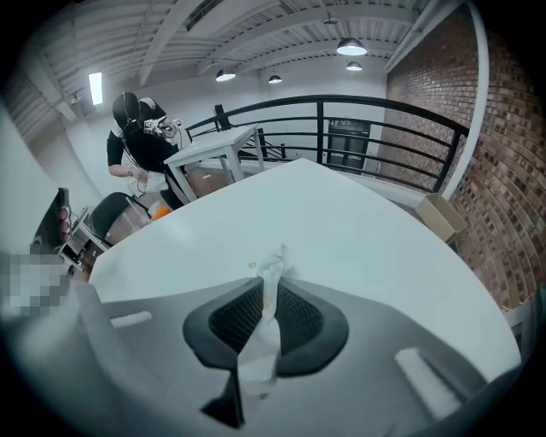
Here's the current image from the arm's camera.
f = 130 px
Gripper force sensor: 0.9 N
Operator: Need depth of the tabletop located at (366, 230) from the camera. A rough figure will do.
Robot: 130 mm
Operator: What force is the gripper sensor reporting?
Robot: The gripper force sensor reports 0.9 N.
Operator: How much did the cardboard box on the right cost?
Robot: Can't tell from the photo.
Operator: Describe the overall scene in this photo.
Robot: A wide-angle view shows a white table in a room with a pale beamed ceiling, hanging lamps and a brick wall on the right. A person in dark clothing stands at the back left near a smaller white table, and a black railing runs across the background. In the foreground, the gripper holds a crumpled whitish strip of material.
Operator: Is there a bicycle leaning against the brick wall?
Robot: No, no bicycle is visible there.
